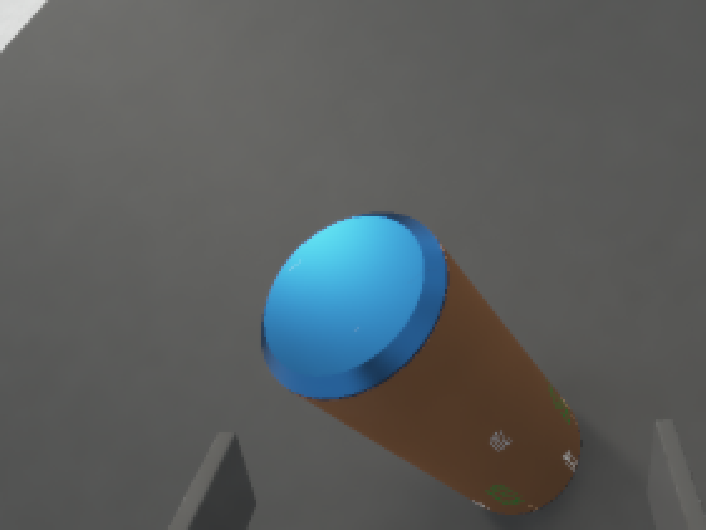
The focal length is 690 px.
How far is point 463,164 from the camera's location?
367 millimetres

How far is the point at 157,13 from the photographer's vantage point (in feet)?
2.107

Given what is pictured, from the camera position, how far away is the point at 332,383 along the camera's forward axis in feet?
0.533

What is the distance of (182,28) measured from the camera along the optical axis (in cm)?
60.6

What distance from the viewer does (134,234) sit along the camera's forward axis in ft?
1.592

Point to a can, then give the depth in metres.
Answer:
[418,362], 0.160 metres
